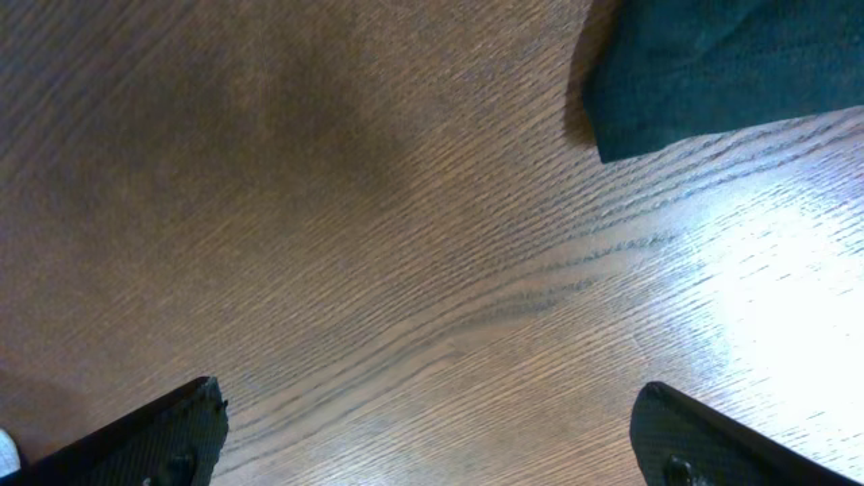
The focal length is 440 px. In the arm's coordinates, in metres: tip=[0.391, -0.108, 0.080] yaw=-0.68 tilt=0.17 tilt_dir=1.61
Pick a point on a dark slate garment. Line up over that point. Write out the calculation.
Dark slate garment: at (716, 66)
Spot straight below the gripper: (453, 263)
Error right in the image ≈ 0.084 m
Error up in the image ≈ 0.073 m
Image right, in the arm's axes = (cos(yaw), sin(yaw)) = (cos(-0.68), sin(-0.68)) = (0.778, -0.629)
Image up, in the arm's axes = (-sin(yaw), cos(yaw)) = (0.629, 0.778)
Move = error right × image right + error up × image up = 0.084 × (0.778, -0.629) + 0.073 × (0.629, 0.778) = (0.111, 0.004) m
Target = tip + move = (0.391, -0.108) + (0.111, 0.004) = (0.502, -0.104) m
Length of the move = √(0.111² + 0.004²) = 0.111 m
Lined up already (within 0.02 m)? 0.111 ≥ 0.02, so no
